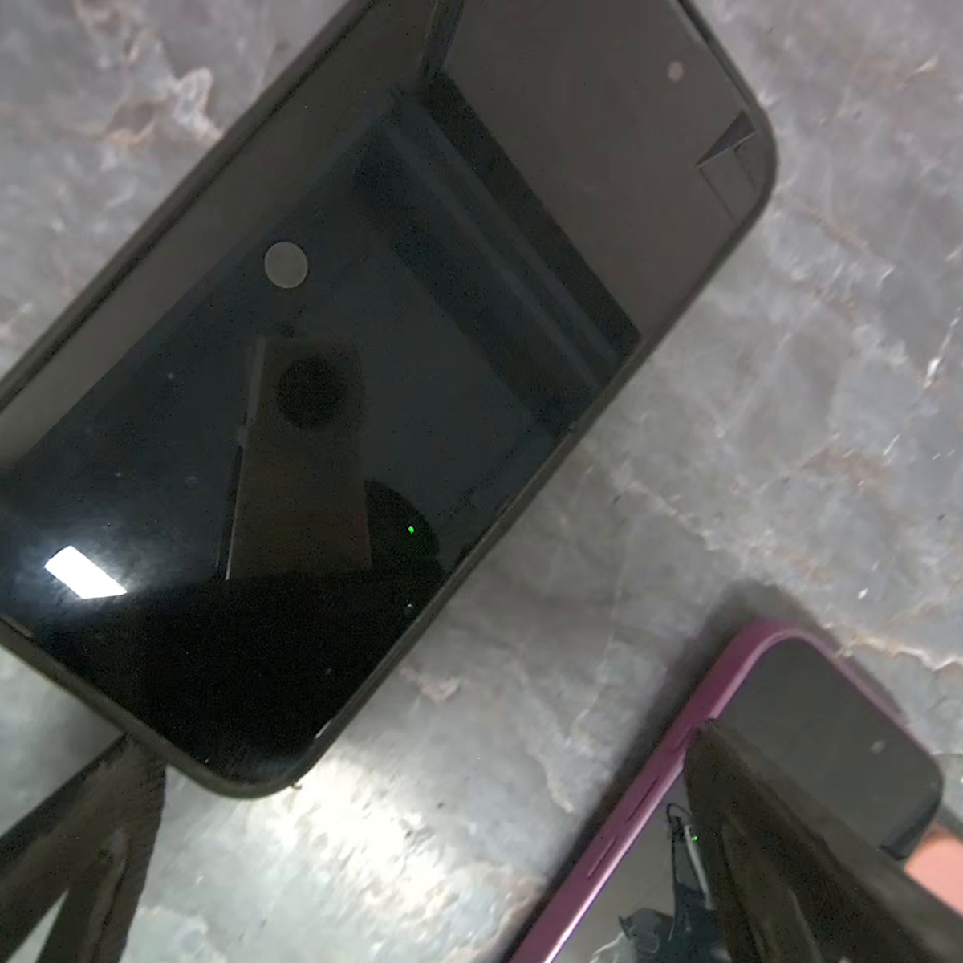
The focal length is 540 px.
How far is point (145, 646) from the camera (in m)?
0.088
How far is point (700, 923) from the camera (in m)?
0.120
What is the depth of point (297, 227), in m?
0.089
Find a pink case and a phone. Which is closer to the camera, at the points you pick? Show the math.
Pink case: pixel (613, 840), depth ~ 11.3 cm
Phone: pixel (233, 479), depth ~ 8.9 cm
Comparison: 8.9 < 11.3
Closer to the camera: phone
